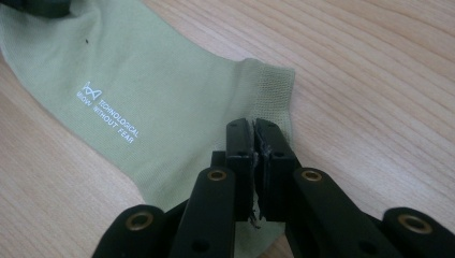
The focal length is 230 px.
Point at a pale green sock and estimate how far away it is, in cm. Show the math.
Pixel: (144, 94)
Edges: (106, 156), (165, 24)
Span in the image = sqrt((165 - 106)^2 + (156 - 24)^2) = 145 px
Actual span: about 8.2 cm
Depth = focal length * actual span / span in the image = 230 * 8.2 / 145 = 13.0 cm
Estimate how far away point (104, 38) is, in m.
0.134
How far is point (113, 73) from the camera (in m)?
0.127
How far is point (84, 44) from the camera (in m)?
0.132
